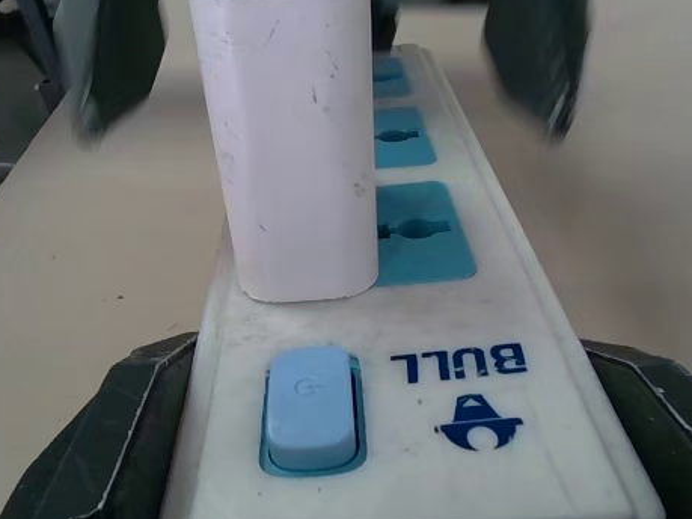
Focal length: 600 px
**Question:** The small white boxy charger @ column 287, row 116 — depth?
(A) 0.177 m (B) 0.076 m (C) 0.116 m (D) 0.049 m
**Answer:** (B)

**Question:** Pick the nearer of the spot at column 630, row 494 and the spot at column 561, row 79.
(A) the spot at column 561, row 79 (B) the spot at column 630, row 494
**Answer:** (B)

**Question:** Give me the range from the camera to the spot at column 600, row 435.
(A) 0.133 m (B) 0.068 m
**Answer:** (B)

**Question:** What's the range from the camera to the blue switch @ column 308, row 411?
(A) 0.041 m (B) 0.070 m
**Answer:** (B)

